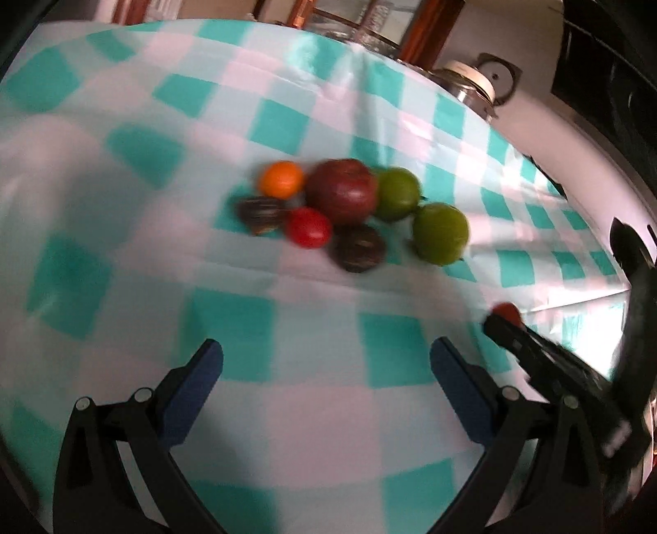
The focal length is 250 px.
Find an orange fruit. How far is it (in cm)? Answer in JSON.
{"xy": [281, 180], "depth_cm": 19.9}
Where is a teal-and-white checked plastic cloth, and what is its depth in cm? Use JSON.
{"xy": [133, 134], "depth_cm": 11.4}
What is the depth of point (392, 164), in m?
0.278
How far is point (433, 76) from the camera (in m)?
0.692
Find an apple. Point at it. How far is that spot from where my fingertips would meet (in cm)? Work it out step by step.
Where the fingertips would meet: at (326, 336), depth ≈ 13.1 cm
Apple: at (341, 188), depth ≈ 19.3 cm
Forward = object depth - fingertip depth = 19.3 - 13.1 = 6.2 cm
Right of the fingertips ≈ 1.1 cm
Down from the fingertips ≈ -10.0 cm
Straight-line distance = sqrt(forward^2 + right^2 + down^2) = sqrt(6.2^2 + 1.1^2 + (-10.0)^2) = 11.8 cm
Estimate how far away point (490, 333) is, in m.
0.152
